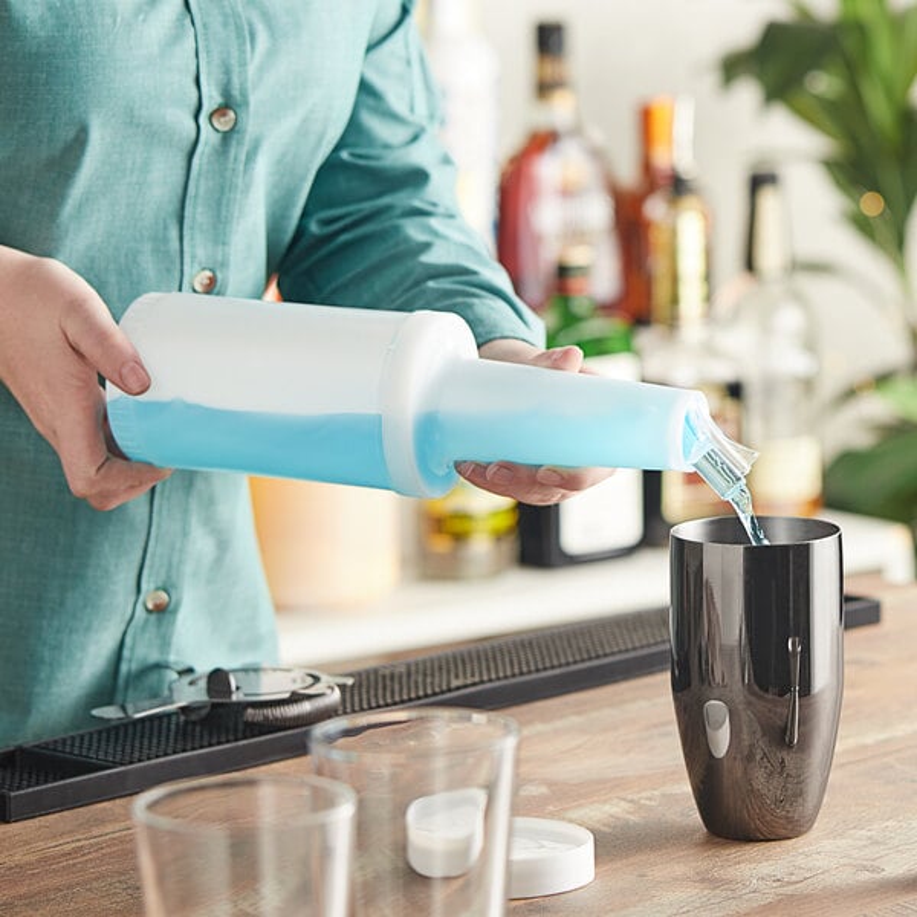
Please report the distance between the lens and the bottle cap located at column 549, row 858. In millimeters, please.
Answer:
1256 millimeters.
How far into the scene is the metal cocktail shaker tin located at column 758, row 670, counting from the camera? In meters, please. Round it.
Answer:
1.32 meters.
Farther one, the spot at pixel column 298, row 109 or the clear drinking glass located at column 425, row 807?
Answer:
The spot at pixel column 298, row 109.
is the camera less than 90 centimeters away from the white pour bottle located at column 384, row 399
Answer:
No.
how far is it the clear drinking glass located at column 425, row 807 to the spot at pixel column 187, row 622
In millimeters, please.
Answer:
744 millimeters.
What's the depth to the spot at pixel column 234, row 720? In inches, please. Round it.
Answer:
59 inches.
